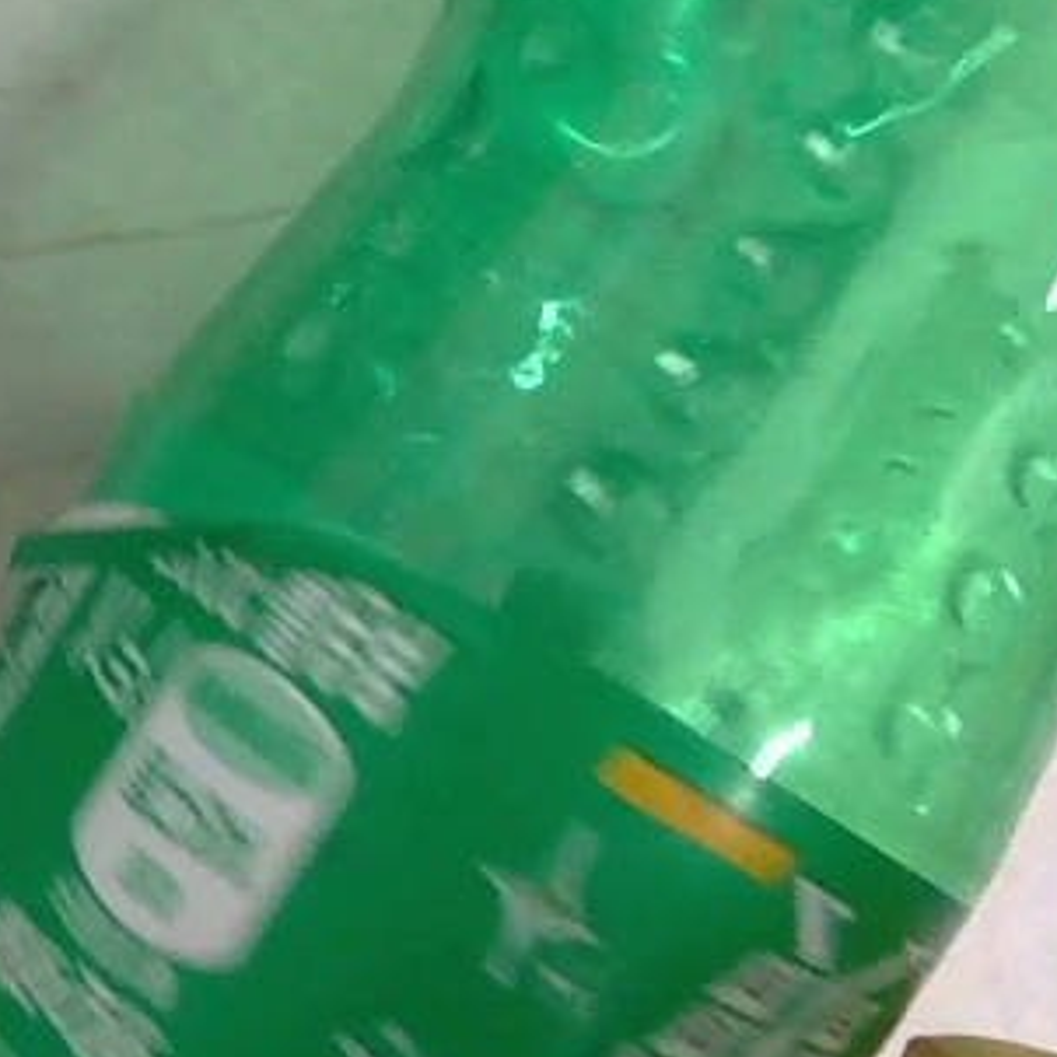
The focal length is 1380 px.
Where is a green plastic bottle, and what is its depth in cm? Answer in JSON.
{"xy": [726, 453], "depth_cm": 6.7}
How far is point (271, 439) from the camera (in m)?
0.072
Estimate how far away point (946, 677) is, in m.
0.070
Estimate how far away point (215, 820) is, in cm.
6.8
